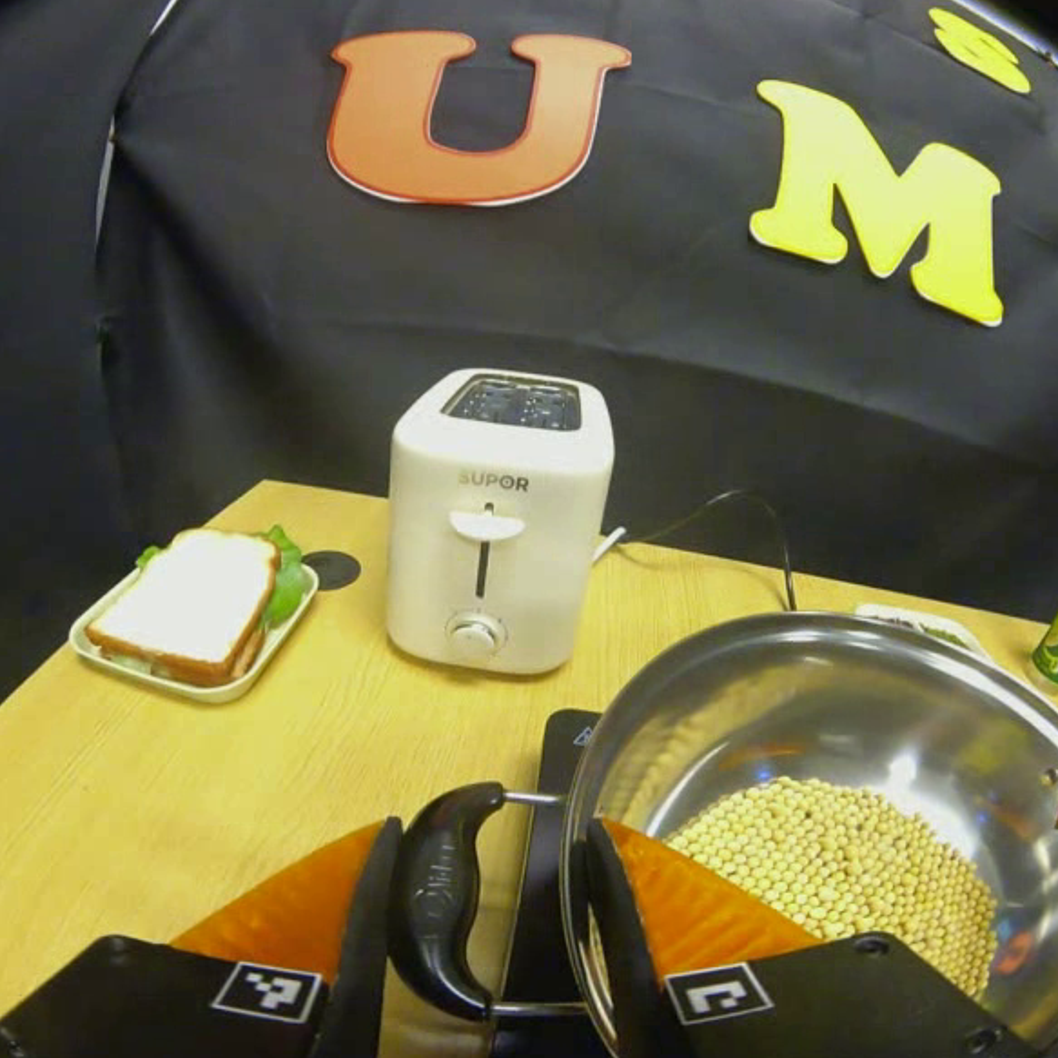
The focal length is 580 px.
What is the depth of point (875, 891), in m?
0.165
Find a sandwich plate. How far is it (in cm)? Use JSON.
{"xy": [100, 659], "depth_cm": 27.6}
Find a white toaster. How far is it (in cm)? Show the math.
Pixel: (503, 441)
Edges: (391, 502), (598, 536)
Apparent span = sqrt((598 - 391)**2 + (536 - 502)**2) = 210 px
True span ~ 11.1 cm
Distance from the camera = focal length * true span / apparent span = 580 * 11.1 / 210 = 30.7 cm
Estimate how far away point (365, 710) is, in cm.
30.6
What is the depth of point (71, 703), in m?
0.258
